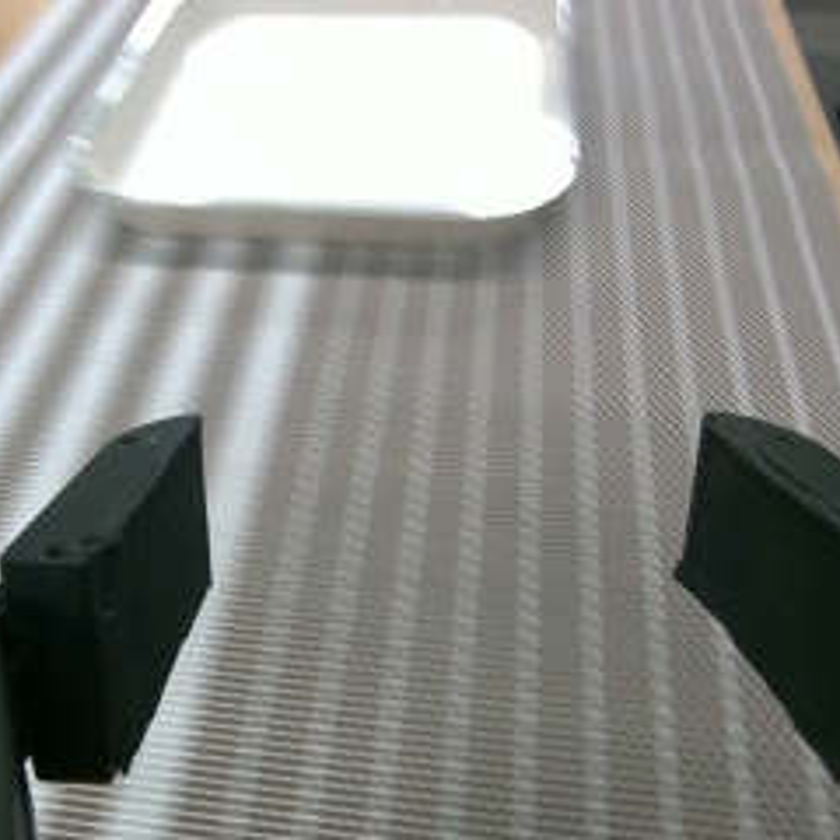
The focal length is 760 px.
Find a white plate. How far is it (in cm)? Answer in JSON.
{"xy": [337, 113], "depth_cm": 27.1}
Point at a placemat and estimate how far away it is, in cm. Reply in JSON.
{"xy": [435, 351], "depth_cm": 20.2}
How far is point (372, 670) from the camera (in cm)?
15.2
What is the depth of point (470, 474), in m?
0.178
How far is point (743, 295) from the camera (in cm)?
20.8
